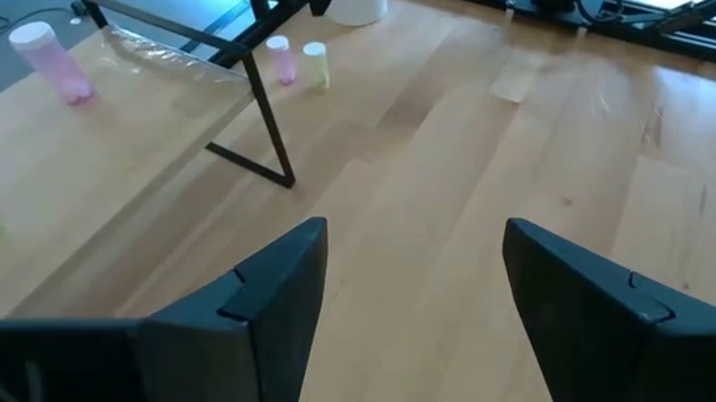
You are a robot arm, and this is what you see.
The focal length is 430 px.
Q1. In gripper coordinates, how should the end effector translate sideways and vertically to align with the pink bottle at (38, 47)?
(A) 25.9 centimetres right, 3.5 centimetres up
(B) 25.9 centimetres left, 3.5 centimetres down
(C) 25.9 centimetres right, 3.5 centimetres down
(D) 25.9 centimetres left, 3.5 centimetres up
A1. D

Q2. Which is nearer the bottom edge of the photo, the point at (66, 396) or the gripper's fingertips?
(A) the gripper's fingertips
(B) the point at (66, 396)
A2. B

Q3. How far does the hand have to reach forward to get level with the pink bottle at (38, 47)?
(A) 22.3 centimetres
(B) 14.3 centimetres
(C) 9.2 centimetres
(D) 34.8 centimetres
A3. A

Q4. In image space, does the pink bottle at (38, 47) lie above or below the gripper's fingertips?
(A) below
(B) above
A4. B

